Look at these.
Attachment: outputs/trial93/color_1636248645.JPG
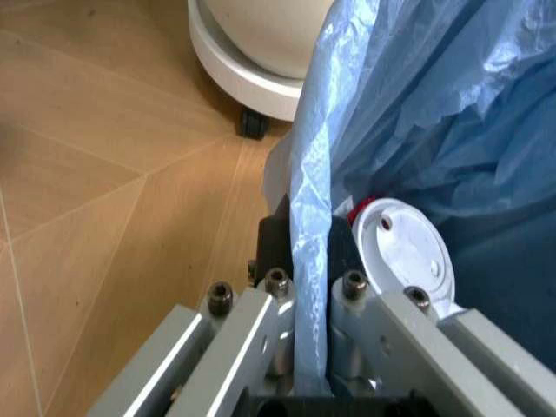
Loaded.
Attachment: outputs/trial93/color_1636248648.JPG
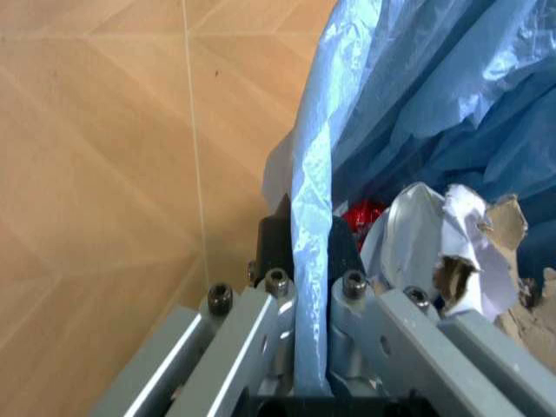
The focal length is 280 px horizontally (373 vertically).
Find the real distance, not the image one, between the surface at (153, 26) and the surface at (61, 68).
182 mm
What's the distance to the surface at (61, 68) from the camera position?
505 mm
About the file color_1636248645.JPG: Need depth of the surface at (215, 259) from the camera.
433 mm
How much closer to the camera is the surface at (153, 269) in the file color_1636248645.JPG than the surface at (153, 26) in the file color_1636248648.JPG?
172 mm
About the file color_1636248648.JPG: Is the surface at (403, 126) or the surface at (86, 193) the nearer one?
The surface at (403, 126)
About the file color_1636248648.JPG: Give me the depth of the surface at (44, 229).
395 mm
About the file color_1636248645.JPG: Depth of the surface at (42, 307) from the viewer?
376 mm
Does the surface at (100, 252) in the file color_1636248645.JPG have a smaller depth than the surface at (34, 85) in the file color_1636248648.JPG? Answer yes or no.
Yes
